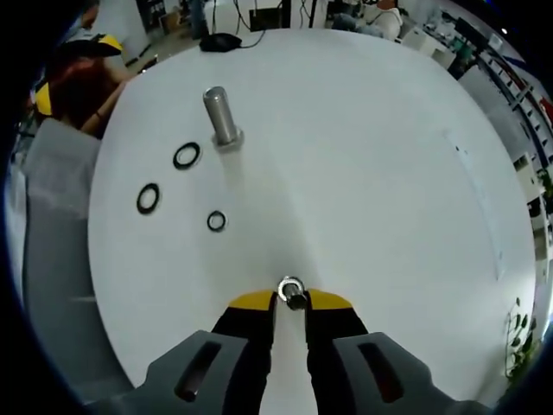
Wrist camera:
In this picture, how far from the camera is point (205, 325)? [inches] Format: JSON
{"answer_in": 4.8}

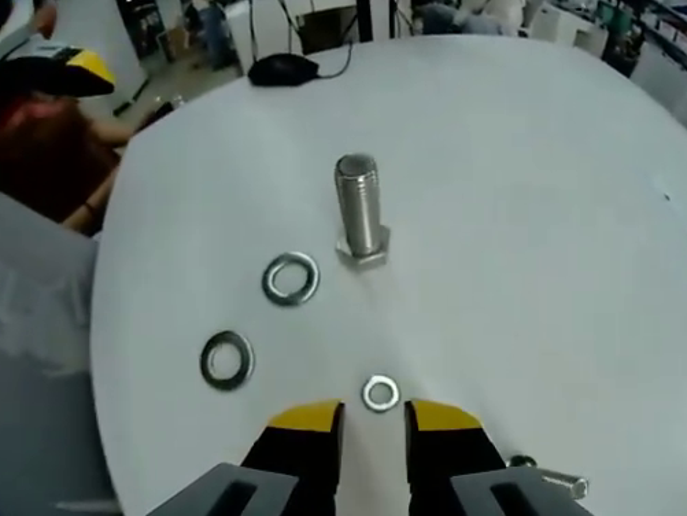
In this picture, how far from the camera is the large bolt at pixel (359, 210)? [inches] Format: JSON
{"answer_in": 5.3}

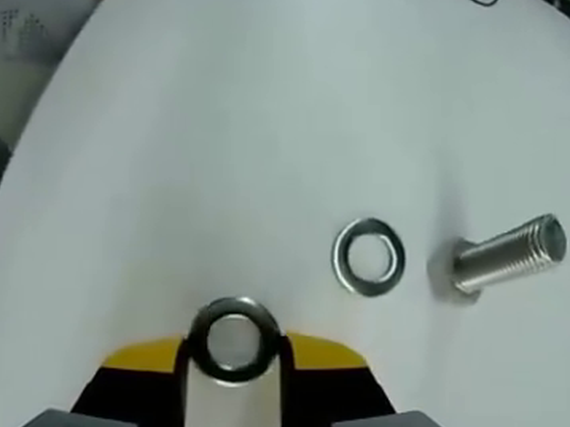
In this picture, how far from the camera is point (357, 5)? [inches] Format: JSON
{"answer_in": 8.2}

